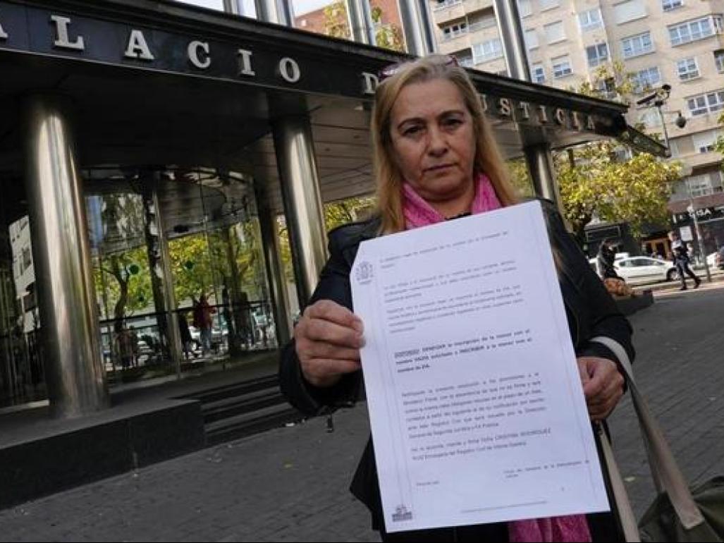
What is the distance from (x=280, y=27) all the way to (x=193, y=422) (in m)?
5.79

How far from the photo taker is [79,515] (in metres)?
5.79

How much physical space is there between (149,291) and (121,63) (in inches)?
238

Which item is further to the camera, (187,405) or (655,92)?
(655,92)

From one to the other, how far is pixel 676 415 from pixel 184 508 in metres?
4.84

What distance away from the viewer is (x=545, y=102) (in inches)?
641

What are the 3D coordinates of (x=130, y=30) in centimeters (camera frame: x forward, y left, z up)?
(833, 286, 297)

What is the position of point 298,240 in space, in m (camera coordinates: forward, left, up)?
(11.74, 1.10, 0.53)

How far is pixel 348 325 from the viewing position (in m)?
1.45

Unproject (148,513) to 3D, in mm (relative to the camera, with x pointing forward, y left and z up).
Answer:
(5553, 1757, -1991)

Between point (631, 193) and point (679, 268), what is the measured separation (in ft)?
14.2

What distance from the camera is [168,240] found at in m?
13.9

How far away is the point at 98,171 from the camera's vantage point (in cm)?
1321

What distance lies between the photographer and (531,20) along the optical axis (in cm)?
5044

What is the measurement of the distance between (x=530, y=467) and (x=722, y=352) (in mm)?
10407

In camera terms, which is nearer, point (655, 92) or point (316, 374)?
point (316, 374)

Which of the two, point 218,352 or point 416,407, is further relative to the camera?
point 218,352

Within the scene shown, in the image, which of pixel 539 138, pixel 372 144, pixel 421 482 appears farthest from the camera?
pixel 539 138

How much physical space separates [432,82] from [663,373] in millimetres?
8885

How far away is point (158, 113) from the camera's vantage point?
10.9m

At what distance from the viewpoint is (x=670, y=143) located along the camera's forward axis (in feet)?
160

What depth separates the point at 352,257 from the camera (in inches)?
67.8

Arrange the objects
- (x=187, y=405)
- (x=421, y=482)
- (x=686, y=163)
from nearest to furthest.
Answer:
(x=421, y=482) → (x=187, y=405) → (x=686, y=163)
